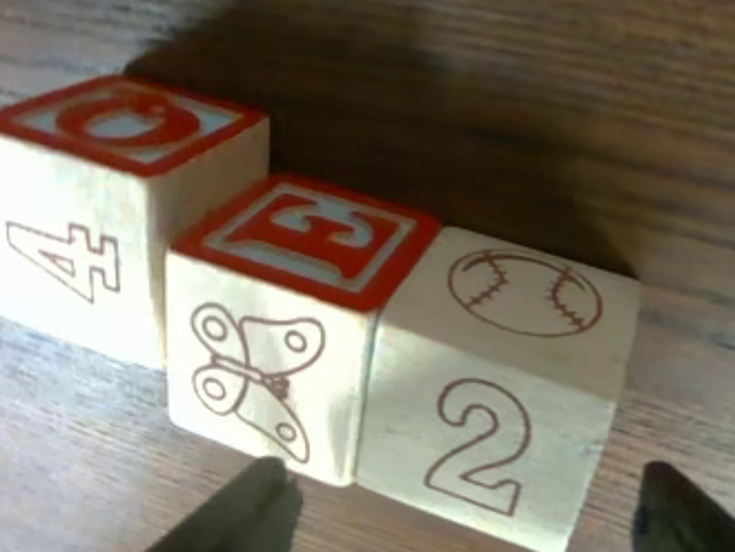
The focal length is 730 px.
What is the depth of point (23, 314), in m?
0.106
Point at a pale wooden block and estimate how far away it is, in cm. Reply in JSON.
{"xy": [105, 159], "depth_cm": 9.2}
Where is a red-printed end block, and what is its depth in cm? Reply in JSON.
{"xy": [304, 234], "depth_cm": 10.0}
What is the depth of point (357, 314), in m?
0.087
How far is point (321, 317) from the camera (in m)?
0.089
